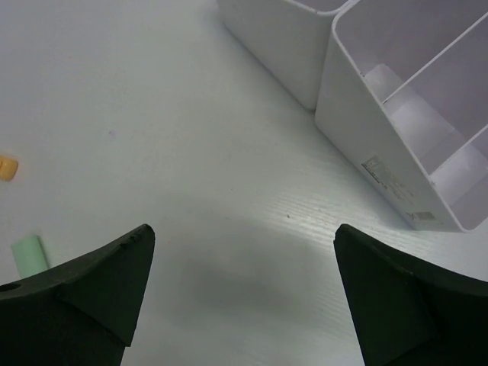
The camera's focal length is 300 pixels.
Operator: If I jog the gripper right, will it be heading away from the green eraser at pixel [29, 257]?
Robot: Yes.
Operator: If the fingertips moved straight toward the orange eraser at pixel [9, 165] and could travel 200 mm, would they fall short of it?
Robot: Yes.
Operator: Would you say the white organizer at pixel [402, 107] is to the left of my fingertips?
Robot: No.
Operator: Which direction on screen, down or up, brings the orange eraser at pixel [9, 165] to the green eraser at pixel [29, 257]?
Robot: Down.
